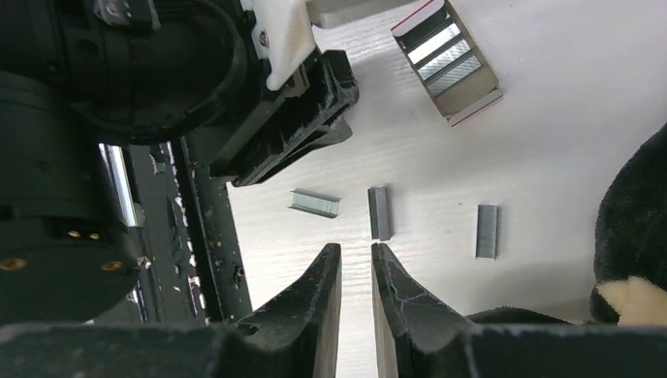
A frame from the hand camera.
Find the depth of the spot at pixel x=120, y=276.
112 millimeters
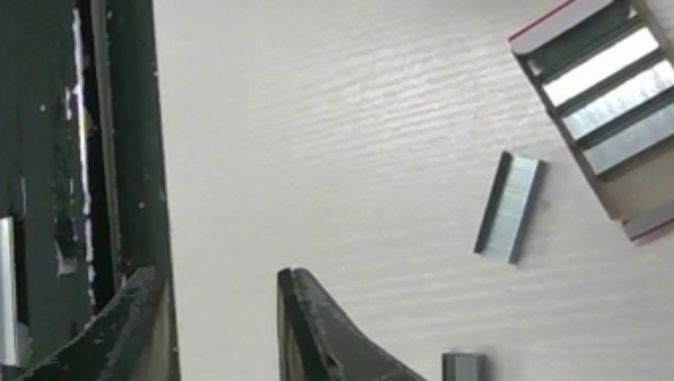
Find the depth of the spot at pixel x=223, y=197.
343 millimeters
